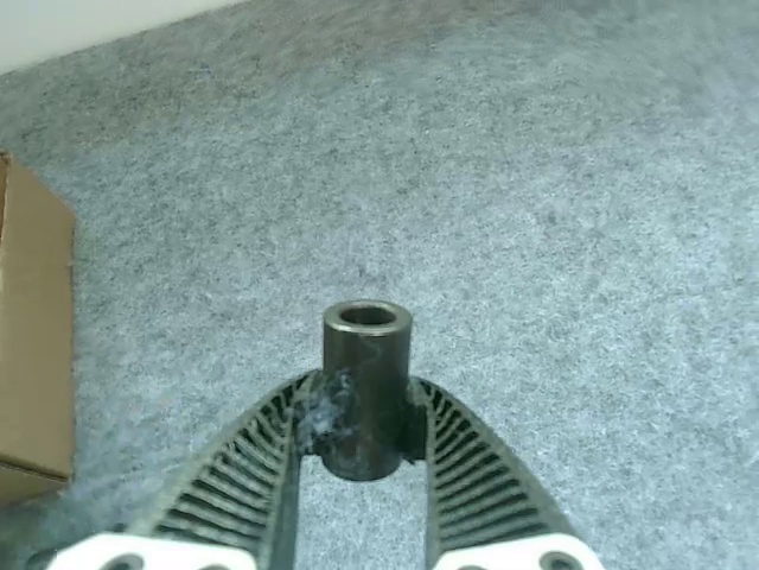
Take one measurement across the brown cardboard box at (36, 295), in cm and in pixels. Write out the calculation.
Physical size ~ 15.1 cm
Edge pixels: (36, 179), (36, 494)
Size in the image = 494 - 179 = 315 px
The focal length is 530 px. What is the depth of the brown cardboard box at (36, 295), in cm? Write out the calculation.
Distance = focal length * physical size / size in the image = 530 * 15.1 / 315 = 25.4 cm
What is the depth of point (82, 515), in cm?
21.7
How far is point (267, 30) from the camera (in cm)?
35.9
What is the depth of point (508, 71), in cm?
31.7
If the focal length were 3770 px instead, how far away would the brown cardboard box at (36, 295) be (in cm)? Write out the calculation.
Distance = focal length * physical size / size in the image = 3770 * 15.1 / 315 = 180.7 cm
